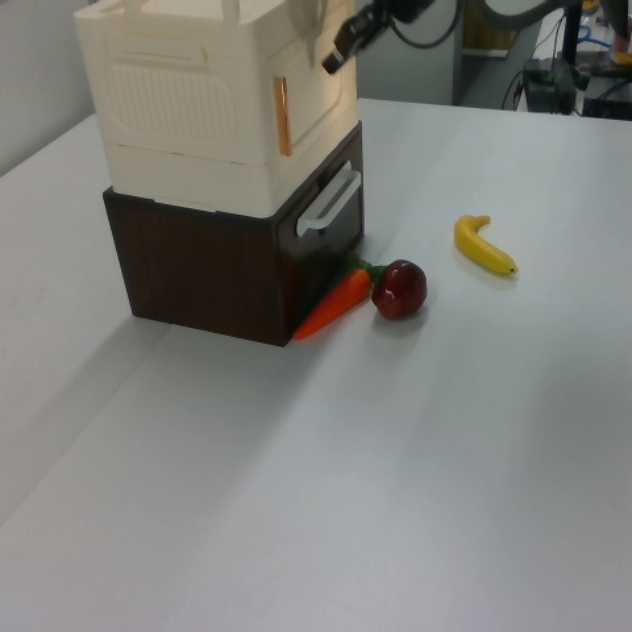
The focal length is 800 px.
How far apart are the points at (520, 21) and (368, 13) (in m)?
0.220
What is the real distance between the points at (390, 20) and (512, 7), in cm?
23.5
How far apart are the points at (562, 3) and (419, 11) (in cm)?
21.0
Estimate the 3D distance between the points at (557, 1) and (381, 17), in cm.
24.2
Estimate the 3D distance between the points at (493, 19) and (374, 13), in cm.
18.5
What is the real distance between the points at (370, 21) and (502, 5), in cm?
20.5
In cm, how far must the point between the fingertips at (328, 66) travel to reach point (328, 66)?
1.5
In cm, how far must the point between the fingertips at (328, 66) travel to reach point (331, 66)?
1.8
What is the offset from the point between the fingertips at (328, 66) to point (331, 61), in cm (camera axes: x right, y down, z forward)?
0.4, -0.1, -1.8
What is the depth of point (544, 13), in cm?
85.1
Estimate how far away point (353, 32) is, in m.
0.991
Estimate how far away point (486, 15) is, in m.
0.872
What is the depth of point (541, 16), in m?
0.854
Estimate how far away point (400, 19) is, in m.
0.996
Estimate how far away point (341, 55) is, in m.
1.062
